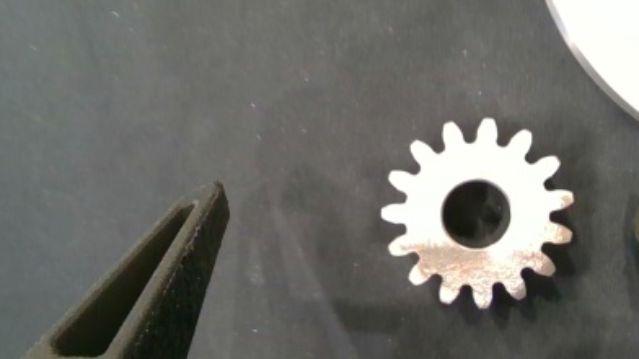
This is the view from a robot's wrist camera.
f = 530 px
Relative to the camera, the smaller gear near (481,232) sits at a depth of 13.5cm.
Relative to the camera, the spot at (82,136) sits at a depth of 16.5cm.
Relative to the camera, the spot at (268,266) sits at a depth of 15.2cm.
